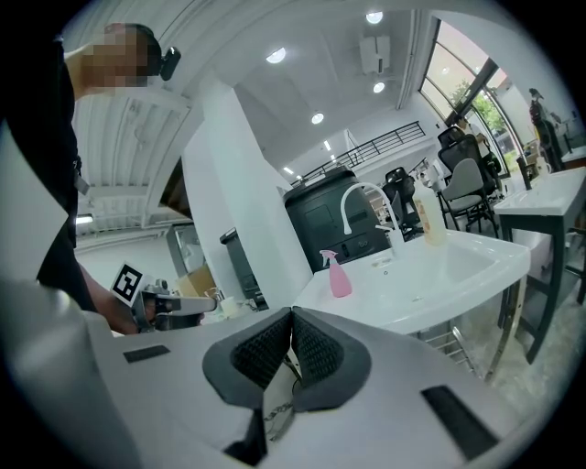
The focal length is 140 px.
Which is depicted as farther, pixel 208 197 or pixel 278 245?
pixel 208 197

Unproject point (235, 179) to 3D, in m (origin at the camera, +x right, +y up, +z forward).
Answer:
(-0.310, 0.313, 0.679)

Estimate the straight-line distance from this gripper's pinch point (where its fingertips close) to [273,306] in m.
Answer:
0.663

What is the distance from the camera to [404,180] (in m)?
1.552

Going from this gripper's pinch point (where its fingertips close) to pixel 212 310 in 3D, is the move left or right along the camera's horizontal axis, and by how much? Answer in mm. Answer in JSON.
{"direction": "left", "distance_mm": 140}

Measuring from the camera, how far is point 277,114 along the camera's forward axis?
3885 millimetres

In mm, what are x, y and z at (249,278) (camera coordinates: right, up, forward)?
(-384, -347, 1152)

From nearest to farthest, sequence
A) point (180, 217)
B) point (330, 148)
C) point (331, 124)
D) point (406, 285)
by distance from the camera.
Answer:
1. point (406, 285)
2. point (180, 217)
3. point (331, 124)
4. point (330, 148)

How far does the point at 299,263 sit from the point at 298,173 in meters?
6.359

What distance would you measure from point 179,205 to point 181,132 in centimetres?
158.3

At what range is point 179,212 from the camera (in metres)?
2.354

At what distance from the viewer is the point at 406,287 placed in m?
0.424

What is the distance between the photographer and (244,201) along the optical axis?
0.669 meters

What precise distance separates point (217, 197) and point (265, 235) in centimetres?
98.5

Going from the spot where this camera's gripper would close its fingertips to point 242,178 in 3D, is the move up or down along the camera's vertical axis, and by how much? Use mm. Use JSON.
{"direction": "up", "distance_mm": 365}

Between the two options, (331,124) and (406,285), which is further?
(331,124)

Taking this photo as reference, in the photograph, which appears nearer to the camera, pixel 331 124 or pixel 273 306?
pixel 273 306

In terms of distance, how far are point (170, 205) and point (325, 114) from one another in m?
5.859

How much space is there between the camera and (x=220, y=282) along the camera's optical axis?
125.2cm

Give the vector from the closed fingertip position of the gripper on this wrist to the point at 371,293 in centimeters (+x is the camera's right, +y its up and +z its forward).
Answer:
(30.5, -16.0, 36.4)

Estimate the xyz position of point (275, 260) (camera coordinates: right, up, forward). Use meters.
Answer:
(-0.086, -0.105, 0.639)

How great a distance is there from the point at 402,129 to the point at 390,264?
7.127m

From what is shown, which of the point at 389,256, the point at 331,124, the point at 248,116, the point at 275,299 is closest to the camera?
the point at 389,256

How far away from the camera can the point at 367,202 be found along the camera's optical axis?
2.590 ft

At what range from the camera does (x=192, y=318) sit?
0.203m

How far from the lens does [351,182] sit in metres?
0.793

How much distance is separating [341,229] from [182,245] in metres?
2.193
